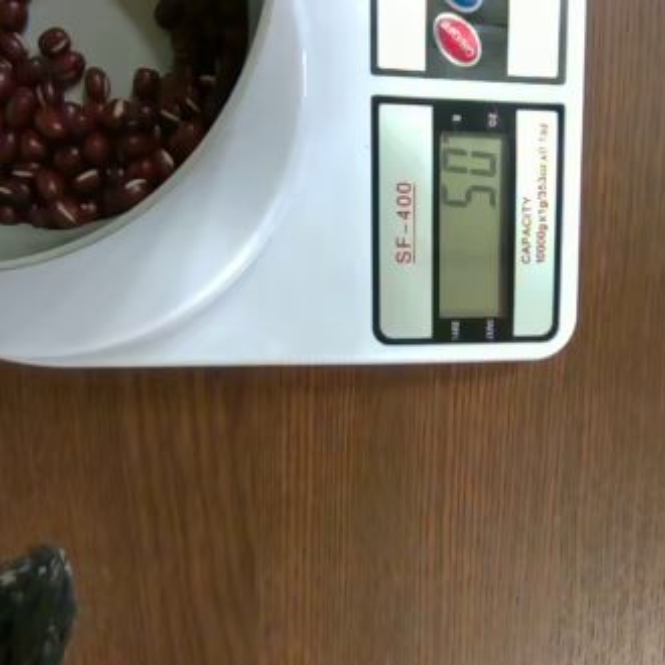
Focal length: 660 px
[request] The scale at (353, 238): which way does the display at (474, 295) have to move to get there, right or left?
1: right
2: left
[reply] 2
[request] Do you think the display is too wide for the gripper fingers if they open to 0.31 inches?
1: Yes
2: No
[reply] 1
